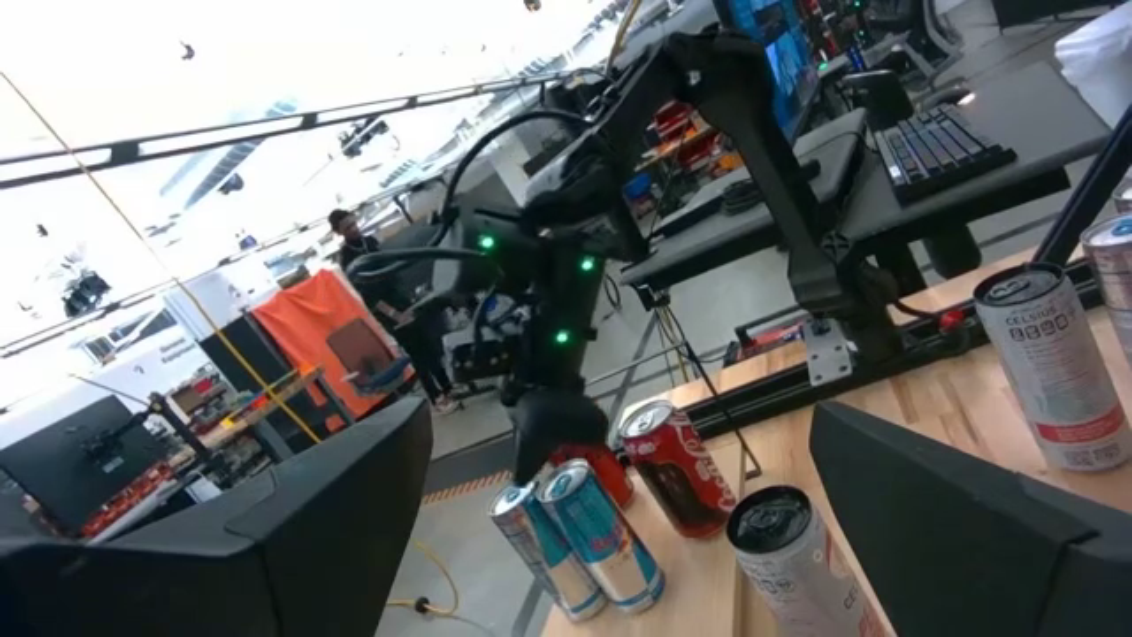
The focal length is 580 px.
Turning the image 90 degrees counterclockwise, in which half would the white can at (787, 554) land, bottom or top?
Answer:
top
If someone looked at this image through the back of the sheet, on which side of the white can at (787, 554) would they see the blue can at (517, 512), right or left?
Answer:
right
